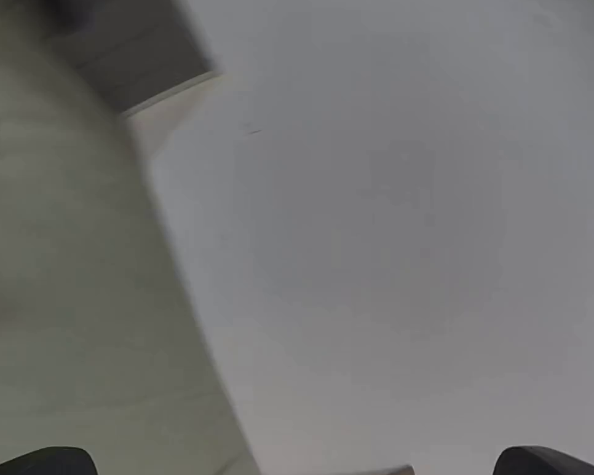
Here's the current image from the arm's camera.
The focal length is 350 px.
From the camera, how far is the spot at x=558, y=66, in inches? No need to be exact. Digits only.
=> 44
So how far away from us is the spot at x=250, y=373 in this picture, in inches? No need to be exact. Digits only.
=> 41
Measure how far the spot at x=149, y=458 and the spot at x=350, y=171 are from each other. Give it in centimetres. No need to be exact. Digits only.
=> 96
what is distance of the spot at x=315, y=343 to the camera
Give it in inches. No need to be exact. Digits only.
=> 41
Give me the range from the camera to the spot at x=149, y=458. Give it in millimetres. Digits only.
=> 461
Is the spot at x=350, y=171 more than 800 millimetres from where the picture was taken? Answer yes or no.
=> yes
